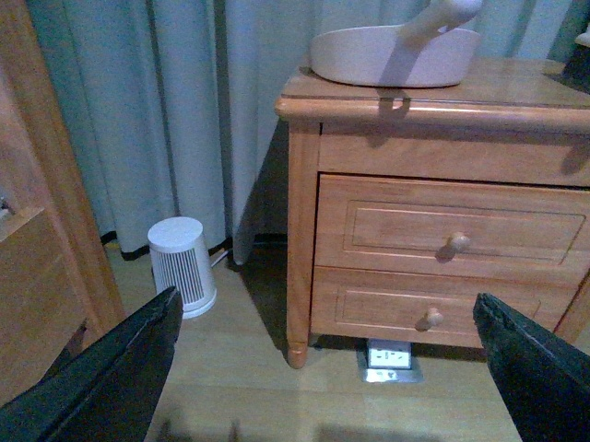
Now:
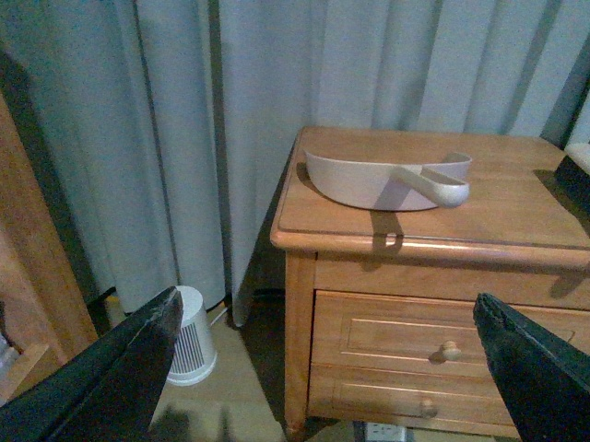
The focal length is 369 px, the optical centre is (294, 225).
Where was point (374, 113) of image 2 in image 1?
hidden
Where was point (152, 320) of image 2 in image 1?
on the gripper
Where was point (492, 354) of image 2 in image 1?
on the gripper
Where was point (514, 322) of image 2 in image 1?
on the gripper
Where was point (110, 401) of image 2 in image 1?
on the gripper
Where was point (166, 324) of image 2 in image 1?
on the gripper
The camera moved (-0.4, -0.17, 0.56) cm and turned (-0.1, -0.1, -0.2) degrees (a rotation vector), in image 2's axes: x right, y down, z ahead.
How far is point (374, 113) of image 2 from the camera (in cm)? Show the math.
Same point in image 1: hidden, so can't triangulate
Depth by eye: about 70.7 cm
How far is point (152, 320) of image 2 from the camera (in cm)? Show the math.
Same point in image 1: it moves with the camera, so can't triangulate
Depth by eye: about 8.4 cm
